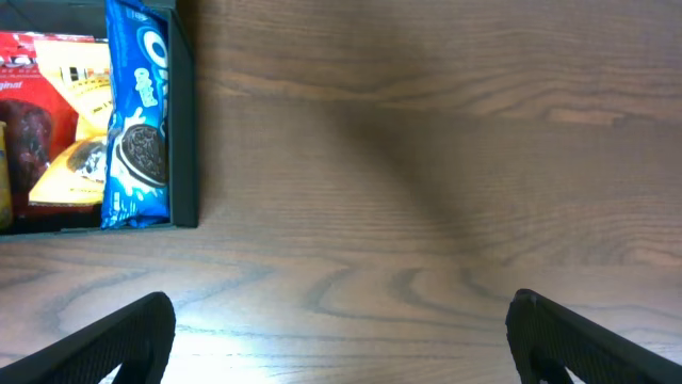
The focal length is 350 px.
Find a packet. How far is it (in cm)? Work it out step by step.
Position in the image: (135, 186)
Opposite edges: (113, 114), (166, 114)
Span in pixels = 166 − 113 = 53 px
Physical span ≈ 3.8 cm
Depth = focal length × physical span ÷ span in pixels = 350 × 3.8 ÷ 53 = 25.1 cm
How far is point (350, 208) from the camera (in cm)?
37.1
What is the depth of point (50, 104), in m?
0.288
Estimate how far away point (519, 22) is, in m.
0.446
